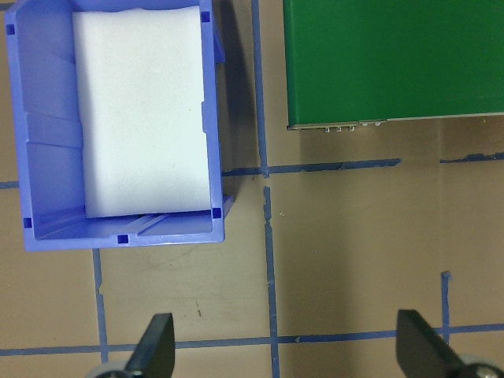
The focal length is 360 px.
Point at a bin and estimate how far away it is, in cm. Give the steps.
Pixel: (216, 157)
Endpoints: (15, 128), (217, 115)
Span in the image = √((217 − 15)² + (128 − 115)²) = 202 px
Real span ≈ 19.9 cm
Depth = focal length × real span ÷ span in the image = 360 × 19.9 ÷ 202 = 35.5 cm
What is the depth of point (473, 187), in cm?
48.7
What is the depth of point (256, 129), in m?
0.487
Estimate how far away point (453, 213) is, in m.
0.490
